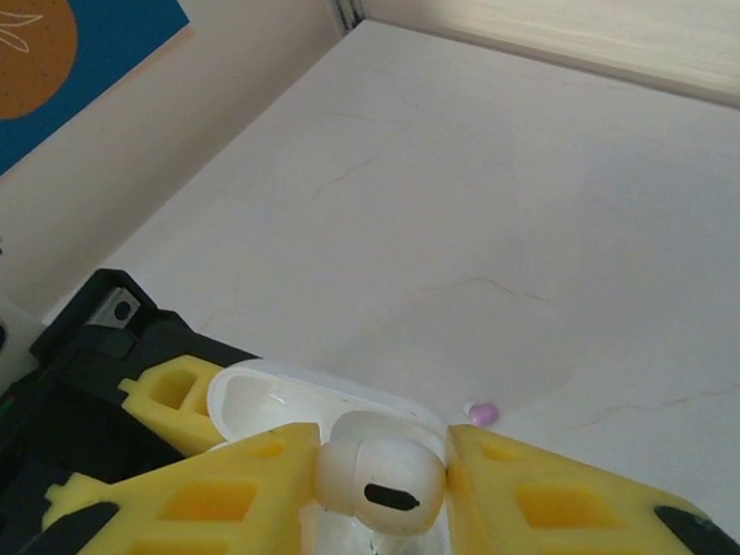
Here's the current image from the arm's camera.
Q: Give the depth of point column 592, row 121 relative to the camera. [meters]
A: approximately 0.553 m
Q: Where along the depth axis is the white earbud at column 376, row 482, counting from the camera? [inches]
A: approximately 3.2 in
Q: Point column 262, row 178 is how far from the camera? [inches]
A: approximately 25.4 in
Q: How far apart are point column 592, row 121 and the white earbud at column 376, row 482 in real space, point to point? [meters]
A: approximately 0.565 m
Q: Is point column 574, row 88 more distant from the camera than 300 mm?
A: yes
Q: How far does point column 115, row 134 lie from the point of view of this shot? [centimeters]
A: approximately 64.5 cm
